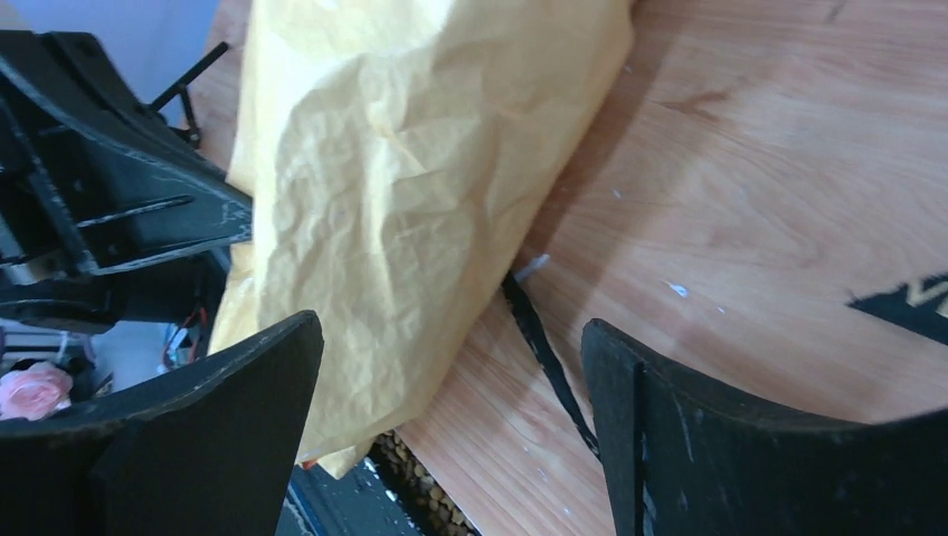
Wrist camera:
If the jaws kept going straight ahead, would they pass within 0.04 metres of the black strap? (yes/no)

No

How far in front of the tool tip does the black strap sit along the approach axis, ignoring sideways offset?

Along the tool axis, the black strap sits beyond the tool tip by 0.045 metres.

